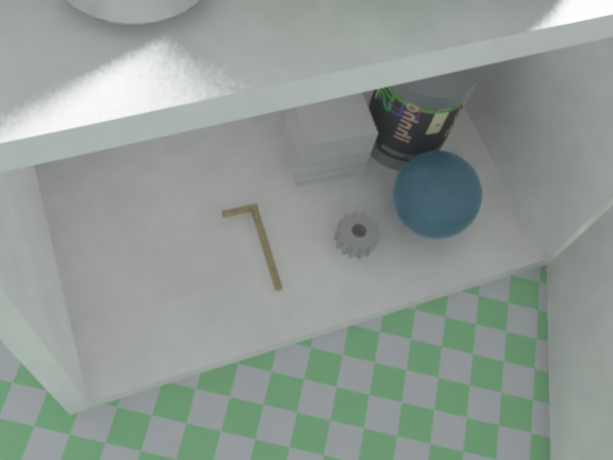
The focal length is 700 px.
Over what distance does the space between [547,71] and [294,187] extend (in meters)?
0.20

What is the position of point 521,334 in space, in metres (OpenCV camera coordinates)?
(0.165, 0.081, 0.533)

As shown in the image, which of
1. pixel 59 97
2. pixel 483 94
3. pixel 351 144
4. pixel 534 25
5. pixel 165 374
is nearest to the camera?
pixel 59 97

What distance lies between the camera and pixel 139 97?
205 mm

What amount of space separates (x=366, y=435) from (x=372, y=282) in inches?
4.35

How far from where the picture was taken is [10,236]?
32.4 cm

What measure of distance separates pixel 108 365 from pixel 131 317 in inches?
1.43

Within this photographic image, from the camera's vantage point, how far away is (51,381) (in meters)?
0.39

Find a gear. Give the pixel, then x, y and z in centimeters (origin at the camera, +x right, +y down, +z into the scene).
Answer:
(358, 228), at (4.0, -0.1, 52.8)

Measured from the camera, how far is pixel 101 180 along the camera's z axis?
0.53 m

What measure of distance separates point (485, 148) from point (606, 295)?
182 millimetres

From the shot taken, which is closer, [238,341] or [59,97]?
[59,97]

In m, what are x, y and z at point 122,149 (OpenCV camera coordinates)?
(-0.144, -0.063, 0.545)

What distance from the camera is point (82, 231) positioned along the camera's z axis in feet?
1.68

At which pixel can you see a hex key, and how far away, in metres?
(261,237), 0.520 metres

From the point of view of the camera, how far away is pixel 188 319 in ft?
1.61

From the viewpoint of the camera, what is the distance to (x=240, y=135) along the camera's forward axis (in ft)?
1.85

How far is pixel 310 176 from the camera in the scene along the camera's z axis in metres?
0.54

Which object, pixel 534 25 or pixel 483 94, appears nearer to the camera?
pixel 534 25

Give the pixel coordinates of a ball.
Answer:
[437, 195]
